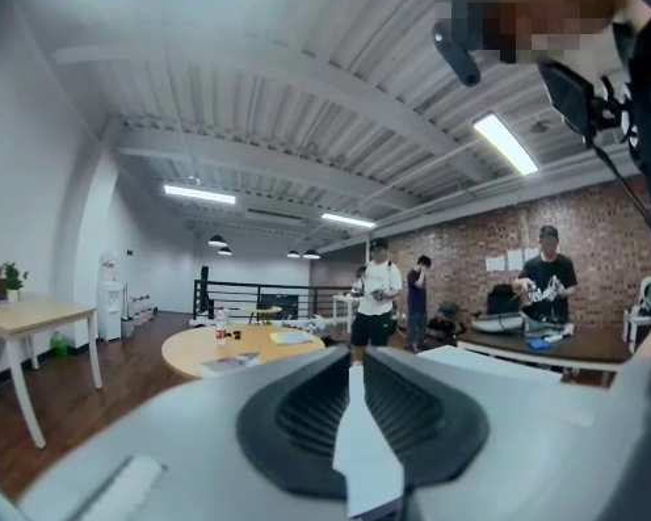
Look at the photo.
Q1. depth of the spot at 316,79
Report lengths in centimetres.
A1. 117.6 cm

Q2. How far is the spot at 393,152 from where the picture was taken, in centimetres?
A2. 237.3 cm

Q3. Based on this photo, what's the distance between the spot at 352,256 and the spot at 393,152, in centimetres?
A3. 257.3 cm

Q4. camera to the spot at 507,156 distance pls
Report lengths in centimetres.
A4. 122.8 cm

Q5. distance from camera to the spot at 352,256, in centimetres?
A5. 453.0 cm

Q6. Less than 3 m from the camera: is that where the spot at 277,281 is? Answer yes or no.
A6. No

